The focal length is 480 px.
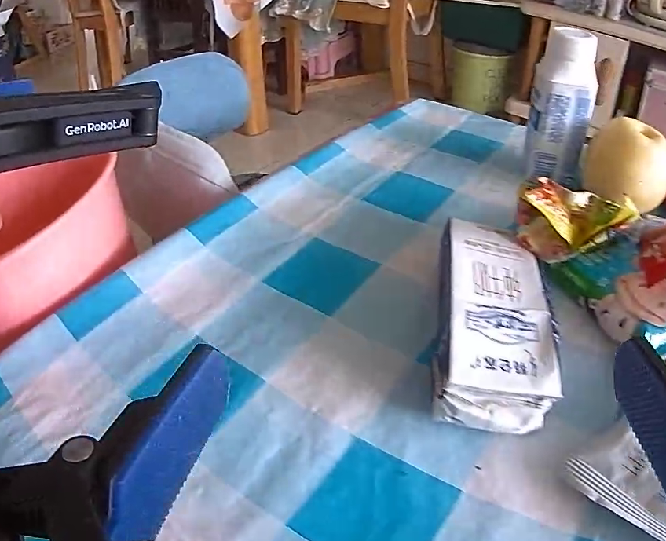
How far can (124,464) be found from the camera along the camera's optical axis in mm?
75

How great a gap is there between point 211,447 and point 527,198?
0.212 m

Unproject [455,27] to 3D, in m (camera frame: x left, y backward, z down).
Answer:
(-0.390, -1.413, -0.804)

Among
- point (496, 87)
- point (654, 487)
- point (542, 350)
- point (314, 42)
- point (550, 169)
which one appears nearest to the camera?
point (654, 487)

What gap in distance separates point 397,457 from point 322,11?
4.558 feet

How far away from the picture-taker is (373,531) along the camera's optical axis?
183 millimetres

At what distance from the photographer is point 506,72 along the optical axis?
54.74 inches

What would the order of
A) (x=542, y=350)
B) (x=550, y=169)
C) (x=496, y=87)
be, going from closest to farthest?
1. (x=542, y=350)
2. (x=550, y=169)
3. (x=496, y=87)

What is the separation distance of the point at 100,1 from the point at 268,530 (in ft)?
5.975

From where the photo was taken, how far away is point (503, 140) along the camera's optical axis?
0.447 meters

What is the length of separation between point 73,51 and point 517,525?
357.1 centimetres

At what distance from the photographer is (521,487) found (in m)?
0.190

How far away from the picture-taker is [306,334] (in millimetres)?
272

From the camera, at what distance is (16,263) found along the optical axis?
251mm

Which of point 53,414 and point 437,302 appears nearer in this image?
point 53,414

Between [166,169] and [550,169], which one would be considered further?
[166,169]

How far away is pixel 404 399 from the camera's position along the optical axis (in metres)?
0.236

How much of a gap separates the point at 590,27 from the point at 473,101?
0.504 meters

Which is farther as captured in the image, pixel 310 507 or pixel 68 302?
pixel 68 302

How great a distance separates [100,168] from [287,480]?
0.301 metres

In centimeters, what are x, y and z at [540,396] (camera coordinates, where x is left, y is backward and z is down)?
(-8.9, -19.4, 5.8)

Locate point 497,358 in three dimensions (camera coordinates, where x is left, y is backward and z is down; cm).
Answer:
(-7.4, -20.9, 4.2)

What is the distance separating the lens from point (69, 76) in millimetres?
2276
